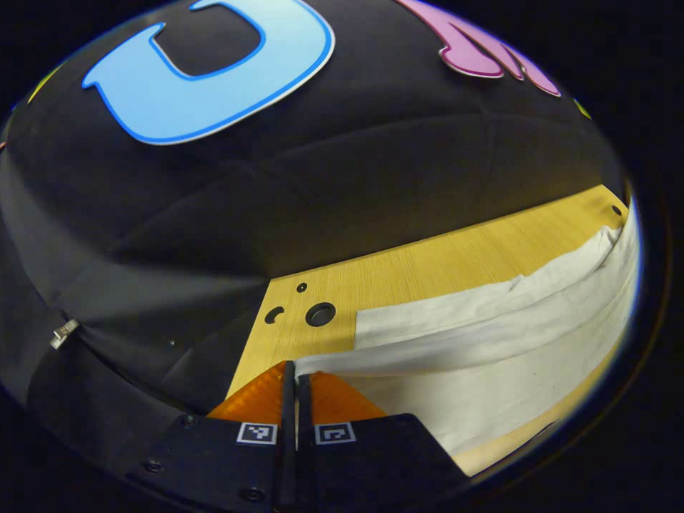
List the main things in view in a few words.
white cloth, wooden table, black fabric with colourful shapes, gripper
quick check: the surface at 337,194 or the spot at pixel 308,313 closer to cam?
The surface at 337,194.
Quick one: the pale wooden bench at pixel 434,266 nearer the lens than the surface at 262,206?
No.
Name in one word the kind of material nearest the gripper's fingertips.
cloth
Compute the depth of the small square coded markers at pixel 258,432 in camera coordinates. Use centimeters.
5.3cm.
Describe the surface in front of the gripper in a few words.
pale yellow wood-grain tabletop
